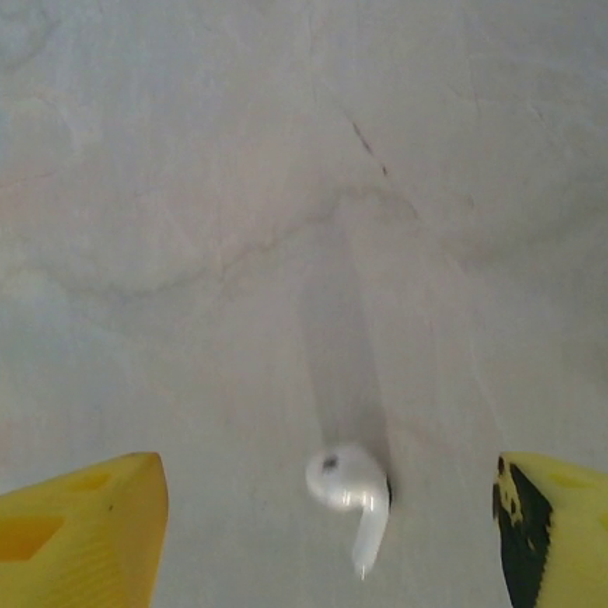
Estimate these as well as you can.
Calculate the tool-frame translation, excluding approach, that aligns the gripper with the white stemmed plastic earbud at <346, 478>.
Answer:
right by 0.5 centimeters, down by 3.0 centimeters
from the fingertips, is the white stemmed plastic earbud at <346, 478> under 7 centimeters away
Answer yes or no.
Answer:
yes
